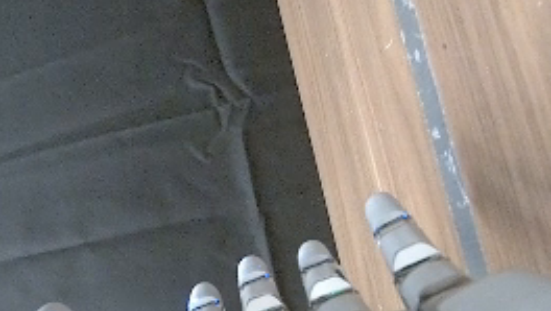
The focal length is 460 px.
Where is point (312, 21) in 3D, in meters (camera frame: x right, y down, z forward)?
(0.028, -0.105, 0.444)

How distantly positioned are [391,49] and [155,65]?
11.66 inches

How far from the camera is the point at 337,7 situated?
0.375 m

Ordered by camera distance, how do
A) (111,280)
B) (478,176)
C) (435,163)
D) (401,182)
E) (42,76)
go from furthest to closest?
1. (42,76)
2. (111,280)
3. (401,182)
4. (435,163)
5. (478,176)

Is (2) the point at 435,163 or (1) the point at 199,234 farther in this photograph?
(1) the point at 199,234

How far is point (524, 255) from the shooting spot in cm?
20.3

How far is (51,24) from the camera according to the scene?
518 millimetres

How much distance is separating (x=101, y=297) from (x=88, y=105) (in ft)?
0.628

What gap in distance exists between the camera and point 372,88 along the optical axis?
335 mm

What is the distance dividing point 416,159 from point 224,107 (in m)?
0.263

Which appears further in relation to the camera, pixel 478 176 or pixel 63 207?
pixel 63 207

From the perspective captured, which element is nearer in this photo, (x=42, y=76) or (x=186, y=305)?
(x=186, y=305)

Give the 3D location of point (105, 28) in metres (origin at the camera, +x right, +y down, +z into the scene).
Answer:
(-0.192, -0.129, 0.522)

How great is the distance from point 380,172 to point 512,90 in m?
0.154

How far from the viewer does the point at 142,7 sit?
1.752ft

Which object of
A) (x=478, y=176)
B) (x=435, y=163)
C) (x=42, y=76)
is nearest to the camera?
(x=478, y=176)

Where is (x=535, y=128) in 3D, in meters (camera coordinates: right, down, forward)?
(0.091, -0.007, 0.187)

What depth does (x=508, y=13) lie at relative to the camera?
192mm

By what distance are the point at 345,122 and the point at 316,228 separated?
12.1 cm

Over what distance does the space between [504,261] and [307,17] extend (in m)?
0.291

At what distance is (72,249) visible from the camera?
437 mm

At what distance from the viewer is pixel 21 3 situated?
0.523 meters

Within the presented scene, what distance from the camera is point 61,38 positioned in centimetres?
51.3
